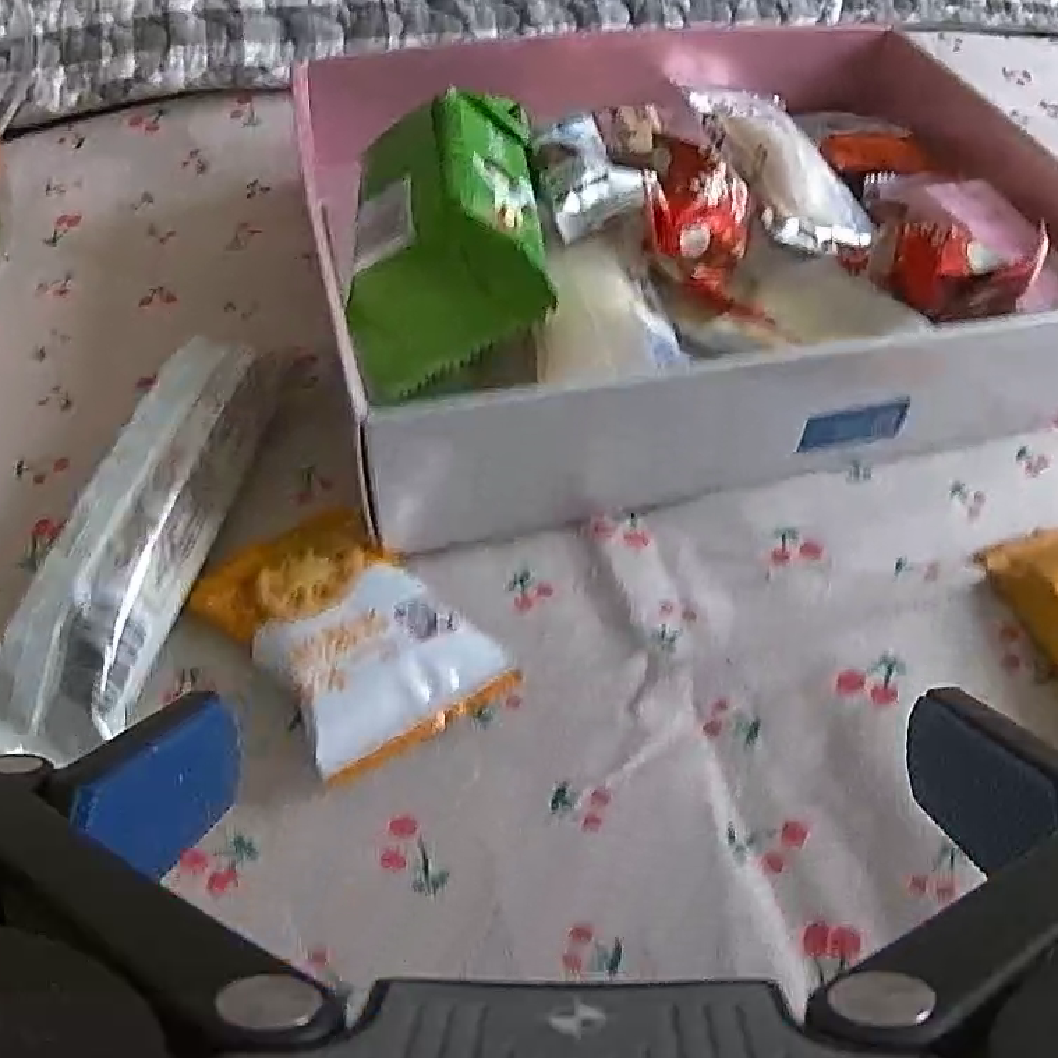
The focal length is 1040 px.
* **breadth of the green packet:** 5.1 centimetres
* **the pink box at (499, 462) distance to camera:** 23.7 centimetres
